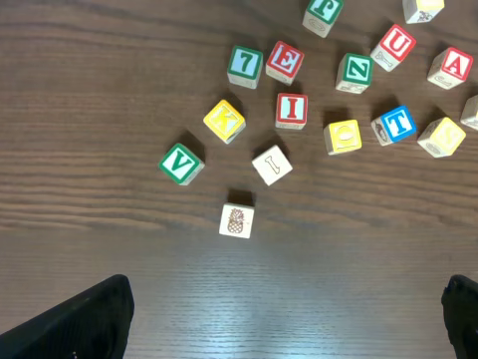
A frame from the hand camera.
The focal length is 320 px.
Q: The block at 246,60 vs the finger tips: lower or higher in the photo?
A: In the photo, the block at 246,60 appears higher than the finger tips.
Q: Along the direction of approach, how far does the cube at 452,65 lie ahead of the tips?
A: 11.3 in more.
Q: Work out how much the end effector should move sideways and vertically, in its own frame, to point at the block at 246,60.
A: It's 1.5 in to the left and 1.5 in up in the gripper's frame.
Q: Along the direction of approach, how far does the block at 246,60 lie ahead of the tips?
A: 10.6 in more.
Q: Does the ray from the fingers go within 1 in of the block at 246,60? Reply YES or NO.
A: NO
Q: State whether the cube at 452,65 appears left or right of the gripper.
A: That's right.
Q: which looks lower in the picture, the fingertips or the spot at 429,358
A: The spot at 429,358 is lower in the picture.
